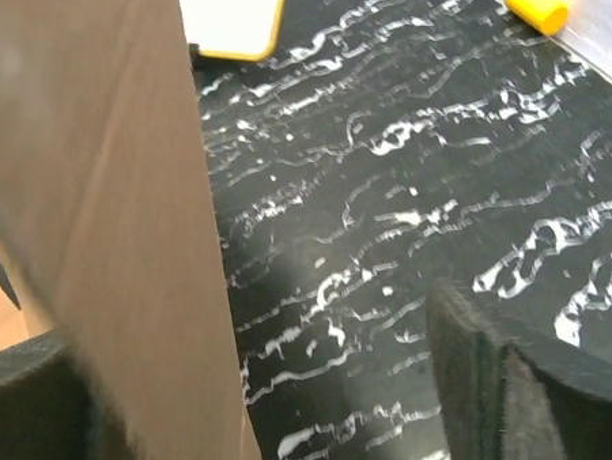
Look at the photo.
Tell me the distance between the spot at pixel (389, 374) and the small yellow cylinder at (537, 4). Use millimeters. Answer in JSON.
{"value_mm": 365}
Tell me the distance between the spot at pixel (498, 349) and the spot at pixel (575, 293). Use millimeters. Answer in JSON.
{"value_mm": 298}
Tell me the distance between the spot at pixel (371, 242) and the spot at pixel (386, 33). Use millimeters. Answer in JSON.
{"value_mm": 256}
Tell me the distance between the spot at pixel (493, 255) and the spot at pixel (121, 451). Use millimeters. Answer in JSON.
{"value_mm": 321}
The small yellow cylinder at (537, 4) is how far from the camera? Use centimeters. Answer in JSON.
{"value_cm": 48.0}
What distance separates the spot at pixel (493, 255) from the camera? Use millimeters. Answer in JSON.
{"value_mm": 380}
